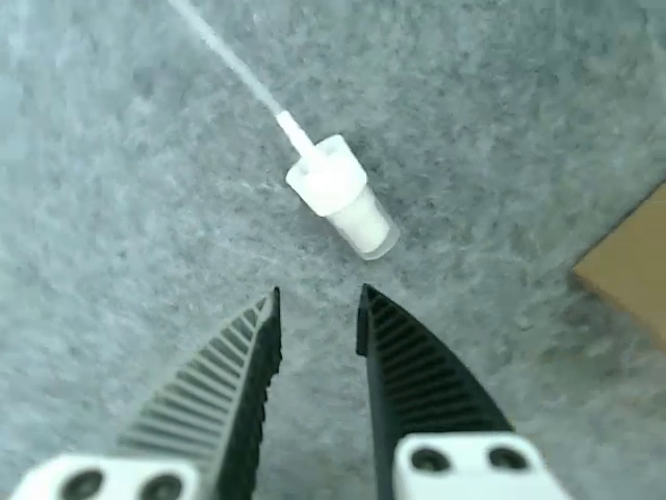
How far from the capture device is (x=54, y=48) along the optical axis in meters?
0.14

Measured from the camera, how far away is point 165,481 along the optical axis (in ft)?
0.23

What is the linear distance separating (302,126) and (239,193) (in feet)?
0.10

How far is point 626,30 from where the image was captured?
14.2 centimetres

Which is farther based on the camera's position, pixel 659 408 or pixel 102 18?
pixel 659 408

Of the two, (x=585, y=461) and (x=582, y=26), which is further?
(x=585, y=461)

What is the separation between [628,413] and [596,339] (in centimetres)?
4.6

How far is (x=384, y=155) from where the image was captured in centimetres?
15.8

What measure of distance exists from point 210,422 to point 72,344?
135 mm

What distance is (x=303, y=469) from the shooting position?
0.23 metres

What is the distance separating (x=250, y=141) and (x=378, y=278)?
70 mm

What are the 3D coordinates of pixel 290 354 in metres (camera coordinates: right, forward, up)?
(-0.014, 0.199, -0.045)

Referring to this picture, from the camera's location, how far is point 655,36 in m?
0.14

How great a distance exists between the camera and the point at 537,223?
0.553ft

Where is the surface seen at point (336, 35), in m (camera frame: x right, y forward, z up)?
(0.004, 0.142, 0.064)

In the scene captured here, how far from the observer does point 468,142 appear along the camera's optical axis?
0.511ft

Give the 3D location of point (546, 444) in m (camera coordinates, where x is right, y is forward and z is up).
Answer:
(0.103, 0.219, -0.091)

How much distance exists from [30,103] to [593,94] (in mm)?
177

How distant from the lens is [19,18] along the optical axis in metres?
0.14

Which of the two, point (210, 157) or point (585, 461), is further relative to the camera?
point (585, 461)

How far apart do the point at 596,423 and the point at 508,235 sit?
0.352ft
